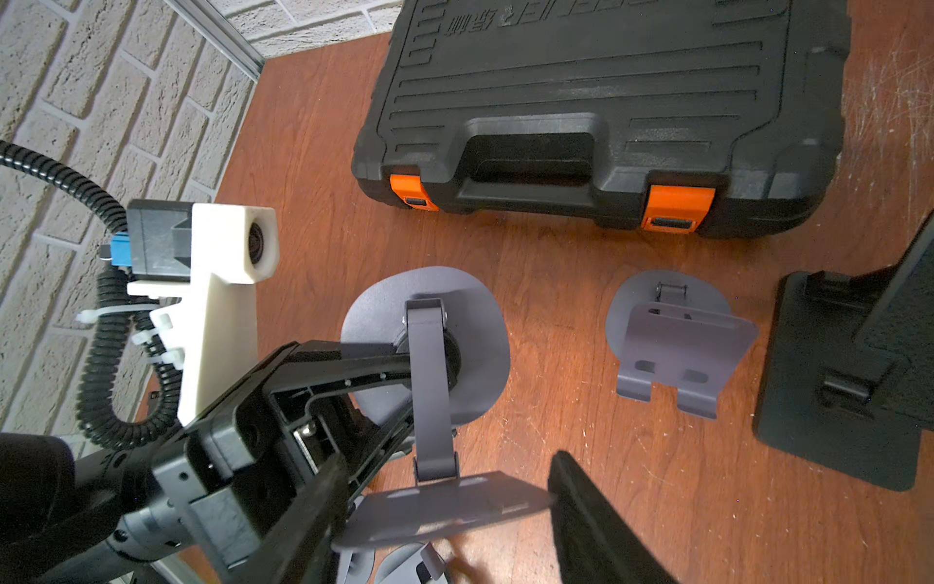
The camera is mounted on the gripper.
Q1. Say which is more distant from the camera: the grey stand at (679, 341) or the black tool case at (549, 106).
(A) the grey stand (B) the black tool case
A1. B

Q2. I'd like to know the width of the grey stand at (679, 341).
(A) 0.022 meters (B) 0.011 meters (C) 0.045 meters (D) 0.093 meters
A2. D

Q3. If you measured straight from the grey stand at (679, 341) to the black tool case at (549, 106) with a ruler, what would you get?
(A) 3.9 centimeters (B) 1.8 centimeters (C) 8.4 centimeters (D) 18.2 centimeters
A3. D

